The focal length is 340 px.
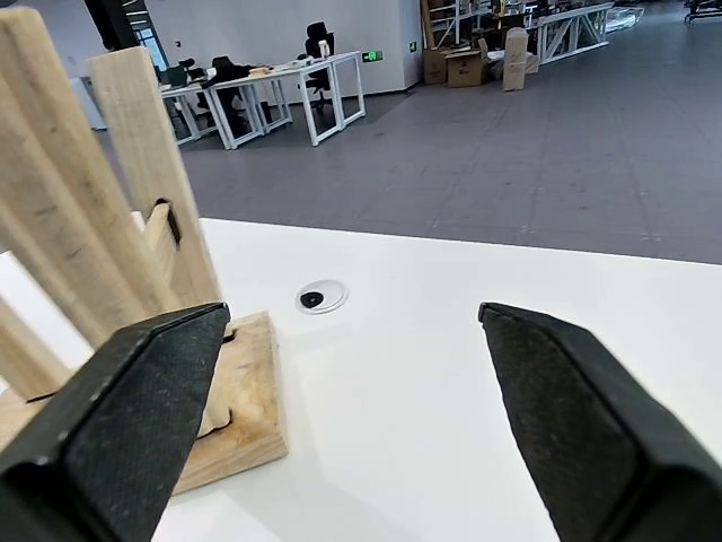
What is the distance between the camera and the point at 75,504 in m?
0.066

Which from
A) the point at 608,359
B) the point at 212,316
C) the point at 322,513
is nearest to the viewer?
the point at 608,359

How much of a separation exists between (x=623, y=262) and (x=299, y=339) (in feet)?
0.992

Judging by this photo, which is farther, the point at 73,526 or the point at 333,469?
the point at 333,469

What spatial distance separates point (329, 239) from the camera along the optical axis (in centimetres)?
44.8

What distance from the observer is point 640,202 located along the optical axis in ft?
5.403

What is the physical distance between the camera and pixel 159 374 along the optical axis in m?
0.071

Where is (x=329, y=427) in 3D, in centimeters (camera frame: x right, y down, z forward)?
(-1.8, 9.4, 24.2)

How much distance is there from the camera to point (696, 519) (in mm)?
43

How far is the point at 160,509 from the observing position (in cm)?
7.1

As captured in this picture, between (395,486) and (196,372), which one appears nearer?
(196,372)

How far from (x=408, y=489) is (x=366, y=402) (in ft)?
0.214

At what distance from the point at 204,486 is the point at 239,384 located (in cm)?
7.0

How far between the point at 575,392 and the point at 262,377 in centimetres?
24.2

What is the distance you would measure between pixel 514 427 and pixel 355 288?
283 millimetres

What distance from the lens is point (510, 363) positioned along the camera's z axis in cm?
8.2

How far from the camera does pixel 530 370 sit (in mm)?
73

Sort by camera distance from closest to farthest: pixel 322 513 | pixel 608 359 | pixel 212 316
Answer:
pixel 608 359 → pixel 212 316 → pixel 322 513

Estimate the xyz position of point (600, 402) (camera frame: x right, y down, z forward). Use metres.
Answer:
(0.038, 0.017, 0.054)

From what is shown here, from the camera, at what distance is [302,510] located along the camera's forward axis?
0.670 feet

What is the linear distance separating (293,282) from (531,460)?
33.8 centimetres

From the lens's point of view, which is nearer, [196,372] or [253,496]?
[196,372]

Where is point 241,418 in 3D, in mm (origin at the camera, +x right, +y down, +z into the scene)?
(-81, 88, 244)
